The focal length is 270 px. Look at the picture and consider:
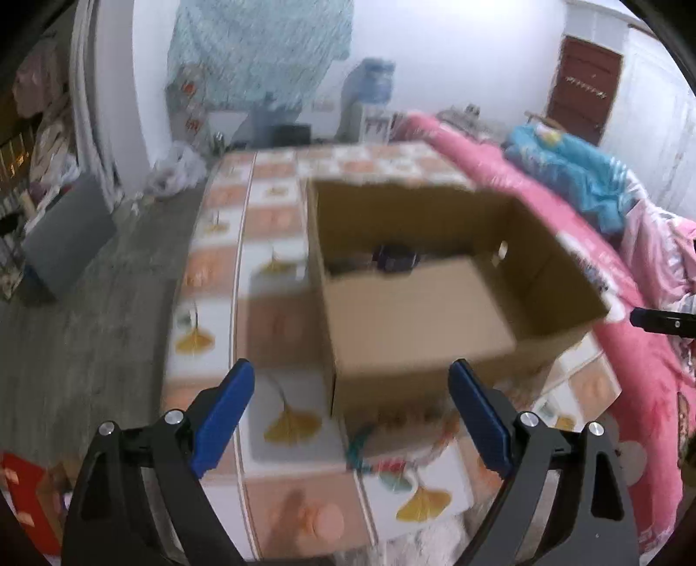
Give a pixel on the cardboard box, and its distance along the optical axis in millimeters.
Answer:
[418, 314], 303 millimeters

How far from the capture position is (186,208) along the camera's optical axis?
1.21 metres

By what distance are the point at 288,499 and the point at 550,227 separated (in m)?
0.41

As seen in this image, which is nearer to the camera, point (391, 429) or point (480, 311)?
point (391, 429)

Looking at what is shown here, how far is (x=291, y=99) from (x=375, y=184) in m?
1.94

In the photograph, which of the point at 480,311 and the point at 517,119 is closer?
the point at 480,311

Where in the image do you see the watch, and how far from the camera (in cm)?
(396, 257), 33.7 cm

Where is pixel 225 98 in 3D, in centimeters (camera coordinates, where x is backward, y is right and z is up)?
(-144.1, -91.4, 144.4)

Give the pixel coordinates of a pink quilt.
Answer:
[522, 183]

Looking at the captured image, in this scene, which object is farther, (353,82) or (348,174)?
(353,82)

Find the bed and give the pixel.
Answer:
(613, 330)

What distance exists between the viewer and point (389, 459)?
0.662 ft

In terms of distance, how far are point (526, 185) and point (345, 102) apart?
1.77m

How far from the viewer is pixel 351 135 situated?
191.2 cm

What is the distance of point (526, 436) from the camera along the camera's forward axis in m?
0.06

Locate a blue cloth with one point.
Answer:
(566,174)

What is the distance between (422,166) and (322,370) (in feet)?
1.79

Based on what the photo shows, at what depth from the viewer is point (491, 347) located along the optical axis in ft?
0.92

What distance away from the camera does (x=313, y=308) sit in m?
0.30

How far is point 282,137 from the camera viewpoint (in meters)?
1.51

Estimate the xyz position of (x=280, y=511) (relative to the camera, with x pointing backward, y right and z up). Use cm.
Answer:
(-16.1, -5.6, -17.9)

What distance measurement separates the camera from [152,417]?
22.73 inches
